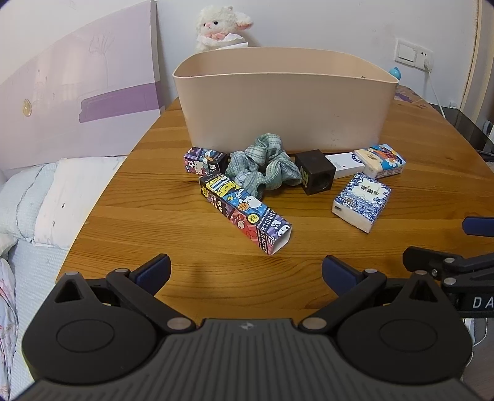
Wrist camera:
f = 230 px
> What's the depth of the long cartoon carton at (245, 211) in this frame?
Estimated at 21.0 cm.
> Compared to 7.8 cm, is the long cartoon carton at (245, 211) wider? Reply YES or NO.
NO
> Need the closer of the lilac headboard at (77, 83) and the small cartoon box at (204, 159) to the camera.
Should be the small cartoon box.
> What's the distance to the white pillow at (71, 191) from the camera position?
It's about 69.7 cm away.
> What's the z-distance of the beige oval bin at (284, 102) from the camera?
It's about 23.5 cm away.
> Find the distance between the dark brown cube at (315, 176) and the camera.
About 23.5 cm from the camera.
